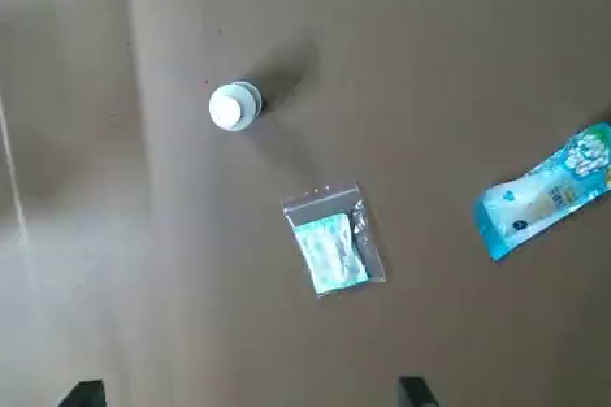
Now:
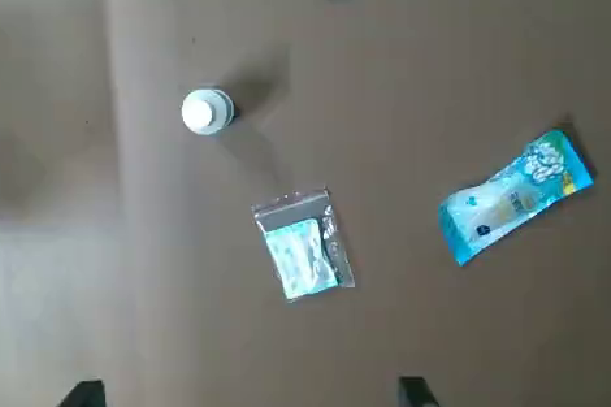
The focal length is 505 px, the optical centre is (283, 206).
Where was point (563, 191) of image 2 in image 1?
[607, 185]
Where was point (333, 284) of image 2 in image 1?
[363, 279]
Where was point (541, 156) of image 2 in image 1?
[584, 149]
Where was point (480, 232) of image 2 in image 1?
[517, 226]
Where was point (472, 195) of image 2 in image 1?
[510, 190]
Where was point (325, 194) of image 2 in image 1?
[356, 188]
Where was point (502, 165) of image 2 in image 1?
[542, 158]
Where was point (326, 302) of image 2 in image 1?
[356, 297]
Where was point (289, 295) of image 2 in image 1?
[318, 290]
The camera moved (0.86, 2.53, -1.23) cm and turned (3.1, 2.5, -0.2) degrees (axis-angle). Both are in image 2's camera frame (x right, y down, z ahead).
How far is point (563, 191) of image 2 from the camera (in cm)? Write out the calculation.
In image 1: (607, 185)
Lens distortion: small
With the camera's turn undone = (607, 185) rotated by (-3.1, -2.5, 0.2) degrees = (577, 214)
Shift in y = 214 - 191 = 23 px
Pixels from centre = 214 - 206 = 8 px
Depth = (focal length * move down - pixels from centre * move ahead) / shift = (505 * 2.53 - 8 * (-1.23)) / 23 = (1277.65 - (-9.84)) / 23 = 1287.49 / 23 = 56.0 cm
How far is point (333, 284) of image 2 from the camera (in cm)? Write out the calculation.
In image 1: (363, 279)
Lens distortion: small
With the camera's turn undone = (363, 279) rotated by (-3.1, -2.5, 0.2) degrees = (341, 307)
Shift in y = 307 - 284 = 23 px
Pixels from centre = 307 - 206 = 101 px
Depth = (focal length * move down - pixels from centre * move ahead) / shift = (505 * 2.53 - 101 * (-1.23)) / 23 = (1277.65 - (-124.23)) / 23 = 1401.88 / 23 = 61.0 cm
